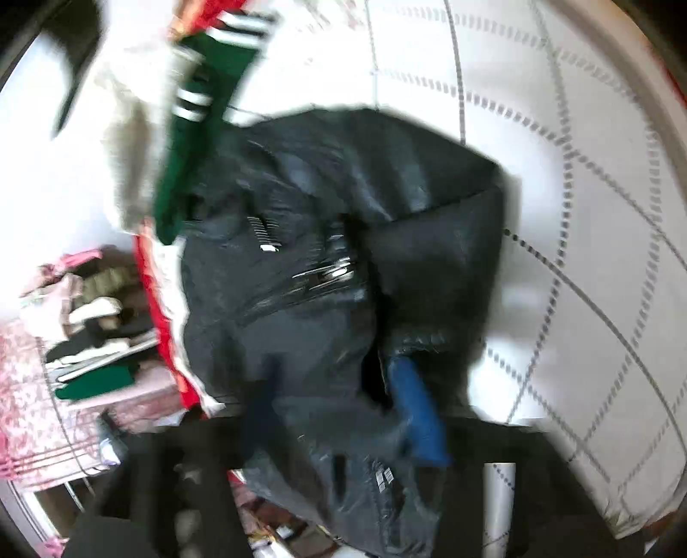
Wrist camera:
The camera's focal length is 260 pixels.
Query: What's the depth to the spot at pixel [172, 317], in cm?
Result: The spot at pixel [172, 317] sits about 58.7 centimeters away.
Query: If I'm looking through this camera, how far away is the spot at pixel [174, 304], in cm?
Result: Looks like 55.0 centimeters.
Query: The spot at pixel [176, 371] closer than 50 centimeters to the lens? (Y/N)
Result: N.
